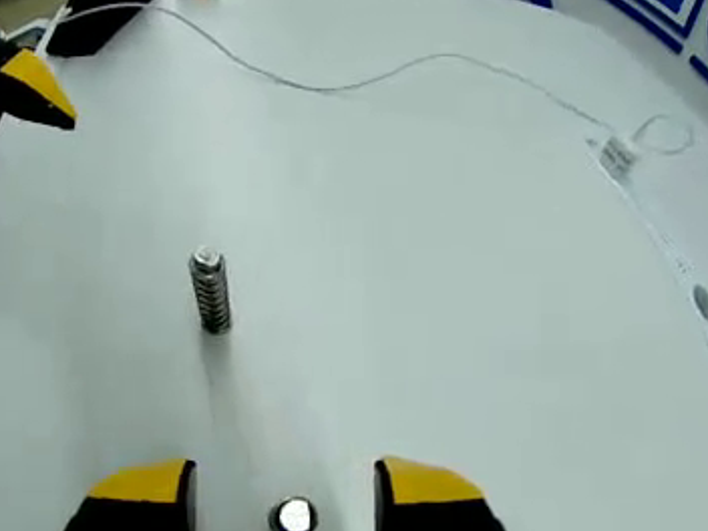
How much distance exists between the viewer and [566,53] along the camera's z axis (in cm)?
58.3

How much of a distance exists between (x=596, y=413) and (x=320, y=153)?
0.258 m

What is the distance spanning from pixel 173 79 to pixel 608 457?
0.448 metres

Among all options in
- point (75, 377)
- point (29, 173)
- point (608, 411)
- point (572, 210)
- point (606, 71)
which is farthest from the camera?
point (606, 71)

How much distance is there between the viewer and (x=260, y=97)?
0.336m

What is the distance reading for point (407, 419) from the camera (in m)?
0.201

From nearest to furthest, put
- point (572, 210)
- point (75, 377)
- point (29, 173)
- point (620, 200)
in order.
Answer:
point (75, 377)
point (29, 173)
point (572, 210)
point (620, 200)

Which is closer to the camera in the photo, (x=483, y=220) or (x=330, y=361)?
(x=330, y=361)

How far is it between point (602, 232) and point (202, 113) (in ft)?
1.137

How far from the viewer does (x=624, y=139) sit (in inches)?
13.87

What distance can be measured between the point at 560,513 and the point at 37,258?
0.340 meters

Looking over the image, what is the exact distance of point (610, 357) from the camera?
246 millimetres

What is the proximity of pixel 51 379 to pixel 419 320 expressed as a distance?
0.202 m

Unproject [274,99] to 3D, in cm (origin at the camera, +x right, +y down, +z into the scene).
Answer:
(-6.4, -14.1, 33.8)

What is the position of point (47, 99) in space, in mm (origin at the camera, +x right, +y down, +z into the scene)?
(-134, -76, 144)

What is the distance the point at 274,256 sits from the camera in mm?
243

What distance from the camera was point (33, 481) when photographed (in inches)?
5.50

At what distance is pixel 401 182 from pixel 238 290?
0.143 m

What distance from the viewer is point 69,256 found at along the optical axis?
0.708ft

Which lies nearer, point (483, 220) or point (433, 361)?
point (433, 361)

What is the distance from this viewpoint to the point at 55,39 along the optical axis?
0.332 metres

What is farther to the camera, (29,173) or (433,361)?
(29,173)

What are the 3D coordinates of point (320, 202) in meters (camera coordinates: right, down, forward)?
(-0.021, -0.041, 0.275)
